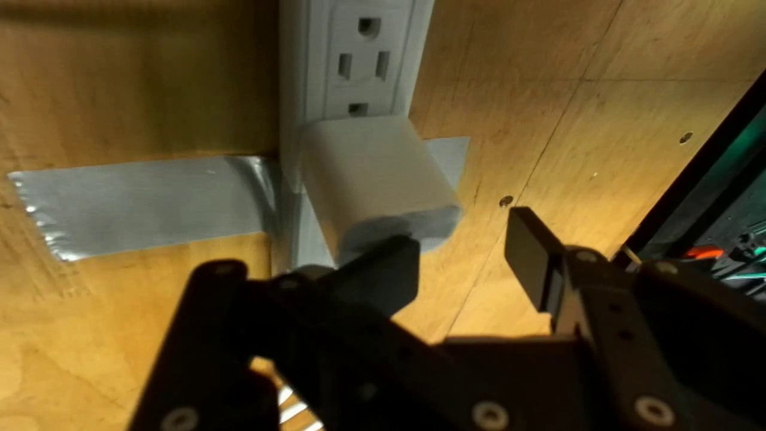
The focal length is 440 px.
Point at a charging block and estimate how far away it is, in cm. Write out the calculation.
Pixel: (374, 167)
Opposite edges: (309, 198), (444, 174)
Size in the image = sqrt((444 - 309)^2 + (198 - 174)^2) = 137 px
Physical size: about 4.5 cm
Depth = focal length * physical size / size in the image = 440 * 4.5 / 137 = 14.5 cm
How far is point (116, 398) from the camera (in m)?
0.268
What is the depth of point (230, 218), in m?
0.202
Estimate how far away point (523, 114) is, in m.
0.222
